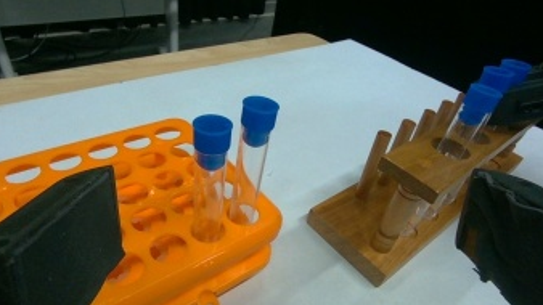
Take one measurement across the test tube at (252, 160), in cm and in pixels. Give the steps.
Real size ≈ 1.3 cm
Endpoints: (237, 158), (264, 162)
Apparent size = sqrt((264 - 237)^2 + (162 - 158)^2) = 27 px
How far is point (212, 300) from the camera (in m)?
0.185
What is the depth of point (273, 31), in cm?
157.8
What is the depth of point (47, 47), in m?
1.799
